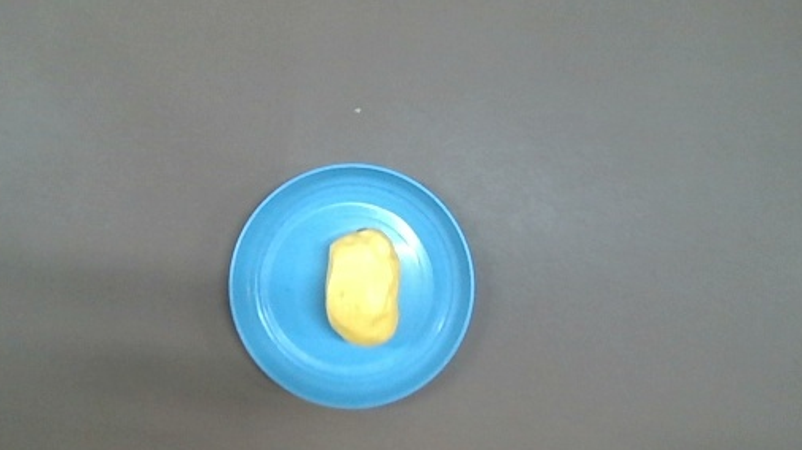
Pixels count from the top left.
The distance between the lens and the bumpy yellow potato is 46 centimetres.
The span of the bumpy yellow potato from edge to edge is 5 centimetres.
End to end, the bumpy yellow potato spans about 9 centimetres.
